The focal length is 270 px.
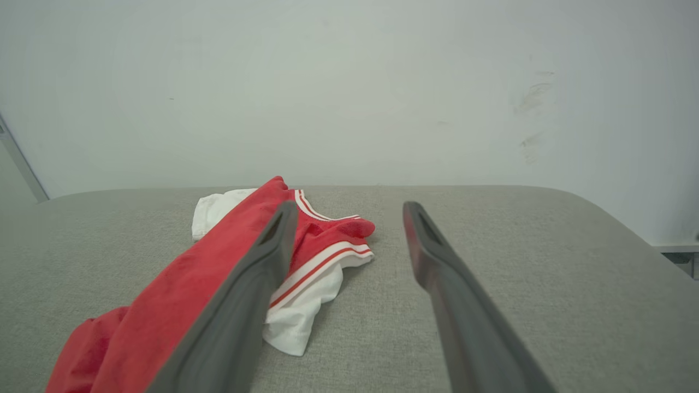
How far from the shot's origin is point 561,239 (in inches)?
12.42

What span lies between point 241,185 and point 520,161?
713 mm

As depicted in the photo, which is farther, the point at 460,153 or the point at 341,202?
the point at 460,153

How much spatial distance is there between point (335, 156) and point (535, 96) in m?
0.46

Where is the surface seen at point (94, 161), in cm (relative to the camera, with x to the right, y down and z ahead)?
(-75.8, -9.7, 76.5)

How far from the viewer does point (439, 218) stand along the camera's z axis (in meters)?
0.36

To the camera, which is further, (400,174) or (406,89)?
(400,174)

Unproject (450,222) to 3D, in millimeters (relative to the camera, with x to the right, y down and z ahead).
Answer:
(137, 39, 354)

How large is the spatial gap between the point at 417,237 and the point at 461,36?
0.58 m

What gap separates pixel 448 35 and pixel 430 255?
585 millimetres

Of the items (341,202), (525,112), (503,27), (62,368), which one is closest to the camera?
(62,368)

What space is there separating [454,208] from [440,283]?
341 mm

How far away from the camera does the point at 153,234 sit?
368 mm

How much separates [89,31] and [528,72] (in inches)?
39.62

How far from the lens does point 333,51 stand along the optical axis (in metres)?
0.56

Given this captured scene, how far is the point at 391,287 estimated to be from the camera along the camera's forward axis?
0.26 m

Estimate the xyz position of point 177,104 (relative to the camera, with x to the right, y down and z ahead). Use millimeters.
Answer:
(-428, -224, 656)

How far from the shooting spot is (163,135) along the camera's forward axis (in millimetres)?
699

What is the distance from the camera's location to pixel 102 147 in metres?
0.74

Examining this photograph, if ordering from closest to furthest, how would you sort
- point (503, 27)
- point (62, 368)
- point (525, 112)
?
point (62, 368), point (503, 27), point (525, 112)

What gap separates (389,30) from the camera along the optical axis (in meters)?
0.53

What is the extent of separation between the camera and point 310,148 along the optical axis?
2.194 ft
